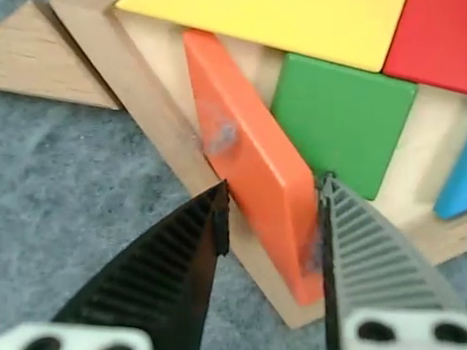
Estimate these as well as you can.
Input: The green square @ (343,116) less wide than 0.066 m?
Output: yes
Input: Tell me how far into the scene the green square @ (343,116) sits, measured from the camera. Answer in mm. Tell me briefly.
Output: Along the camera's viewing axis, the green square @ (343,116) is 115 mm out.
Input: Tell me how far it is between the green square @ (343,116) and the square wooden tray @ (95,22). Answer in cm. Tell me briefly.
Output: The Euclidean distance from the green square @ (343,116) to the square wooden tray @ (95,22) measures 6.6 cm.
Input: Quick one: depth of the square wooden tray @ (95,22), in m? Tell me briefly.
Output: The estimated depth of the square wooden tray @ (95,22) from the camera is 0.110 m.
